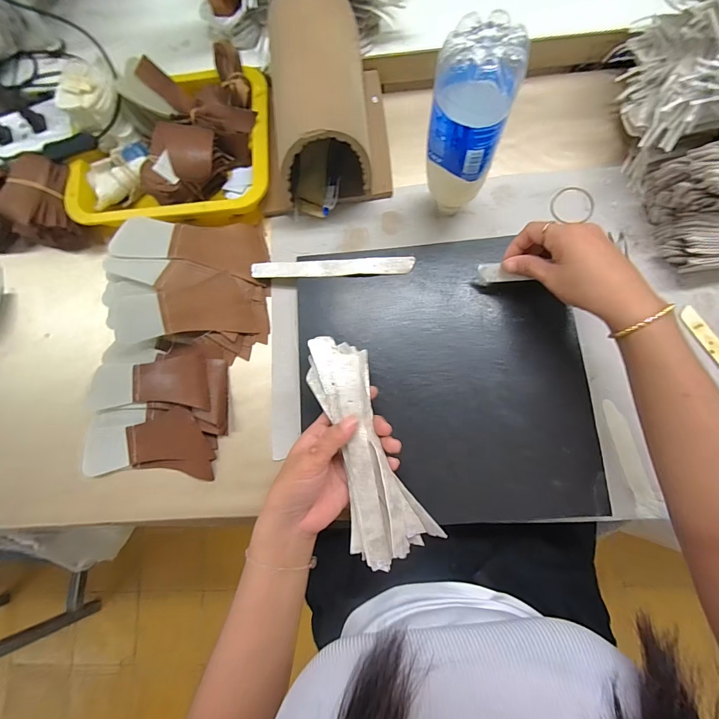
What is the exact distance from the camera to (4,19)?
0.475m

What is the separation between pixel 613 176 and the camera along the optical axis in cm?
44.2

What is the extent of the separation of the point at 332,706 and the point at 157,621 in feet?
3.965

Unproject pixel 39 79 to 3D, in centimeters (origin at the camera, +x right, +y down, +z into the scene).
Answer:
(-43.9, -38.5, 50.8)

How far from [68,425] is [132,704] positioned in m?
1.129

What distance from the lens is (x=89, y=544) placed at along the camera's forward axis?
1.886ft

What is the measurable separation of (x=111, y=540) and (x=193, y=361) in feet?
1.393

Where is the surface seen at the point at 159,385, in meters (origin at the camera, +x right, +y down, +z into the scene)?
(-0.229, 0.029, 0.424)

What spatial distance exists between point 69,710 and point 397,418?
1435 mm

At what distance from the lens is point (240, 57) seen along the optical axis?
45.7 cm

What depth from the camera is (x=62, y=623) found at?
99.5 cm

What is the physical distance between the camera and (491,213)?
0.448 m

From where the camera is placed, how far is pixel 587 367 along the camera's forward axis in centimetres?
40.4

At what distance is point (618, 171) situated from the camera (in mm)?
442

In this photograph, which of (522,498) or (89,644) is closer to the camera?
(522,498)

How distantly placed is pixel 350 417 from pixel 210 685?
0.839 ft

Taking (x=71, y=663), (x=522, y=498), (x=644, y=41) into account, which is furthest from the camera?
(x=71, y=663)

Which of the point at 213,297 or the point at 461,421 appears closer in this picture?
the point at 461,421

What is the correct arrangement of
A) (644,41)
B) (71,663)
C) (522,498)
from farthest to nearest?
1. (71,663)
2. (644,41)
3. (522,498)

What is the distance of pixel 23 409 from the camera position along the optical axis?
46.0cm

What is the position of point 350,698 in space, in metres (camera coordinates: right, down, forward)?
(-0.005, 0.194, 0.211)

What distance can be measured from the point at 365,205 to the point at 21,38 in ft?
1.692

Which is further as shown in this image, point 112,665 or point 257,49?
point 112,665
